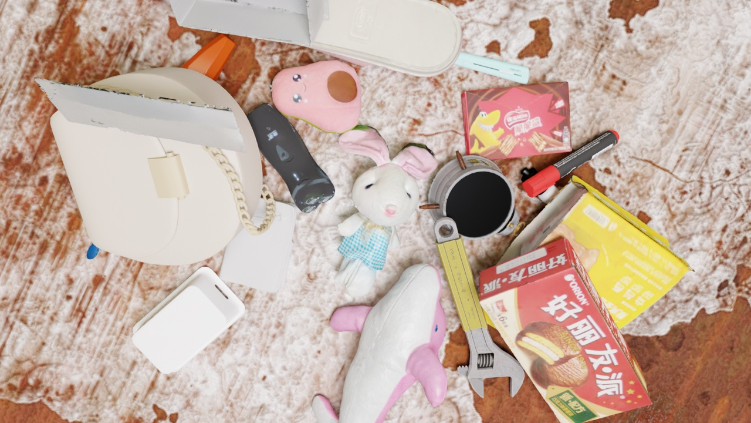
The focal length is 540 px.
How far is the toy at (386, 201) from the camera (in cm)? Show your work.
Edges: (425, 145), (352, 297)
Real size parallel to the image plane ≈ 20.0 cm
Apparent size = √((425 - 352)² + (297 - 145)²) = 169 px
Depth = focal length × real size / apparent size = 540 × 20.0 / 169 = 63.9 cm
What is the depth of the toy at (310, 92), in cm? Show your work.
Edges: (271, 96), (361, 96)
Real size parallel to the image plane ≈ 10.8 cm
Apparent size = 361 - 271 = 90 px
Depth = focal length × real size / apparent size = 540 × 10.8 / 90 = 64.8 cm
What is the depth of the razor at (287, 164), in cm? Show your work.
Edges: (256, 107), (320, 204)
Real size parallel to the image plane ≈ 13.9 cm
Apparent size = √((320 - 256)² + (204 - 107)²) = 116 px
Depth = focal length × real size / apparent size = 540 × 13.9 / 116 = 64.7 cm
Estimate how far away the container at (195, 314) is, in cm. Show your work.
Edges: (144, 356), (226, 285)
Real size parallel to the image plane ≈ 13.5 cm
Apparent size = √((226 - 144)² + (356 - 285)²) = 108 px
Depth = focal length × real size / apparent size = 540 × 13.5 / 108 = 67.5 cm
